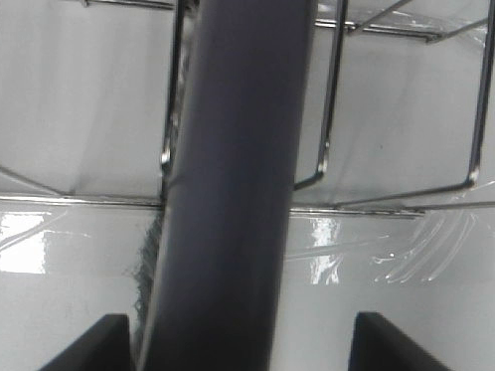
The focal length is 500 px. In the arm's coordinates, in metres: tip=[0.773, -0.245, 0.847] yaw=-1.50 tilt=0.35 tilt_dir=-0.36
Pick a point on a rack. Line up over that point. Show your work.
Rack: pixel (330, 110)
Spot straight below the gripper: (204, 286)
Offset right in the picture ≈ 0.051 m
Offset up in the picture ≈ 0.074 m
Picture right, in the arm's axes = (cos(yaw), sin(yaw)) = (cos(-1.50), sin(-1.50)) = (0.071, -0.997)
Picture up, in the arm's axes = (-sin(yaw), cos(yaw)) = (0.997, 0.071)
Move = offset right × picture right + offset up × picture up = 0.051 × (0.071, -0.997) + 0.074 × (0.997, 0.071) = (0.077, -0.046) m
New position = tip + move = (0.773, -0.245) + (0.077, -0.046) = (0.850, -0.291) m
Length of the move = √(0.077² + (-0.046)²) = 0.090 m
Lined up already (within 0.02 m)? 0.090 ≥ 0.02, so no
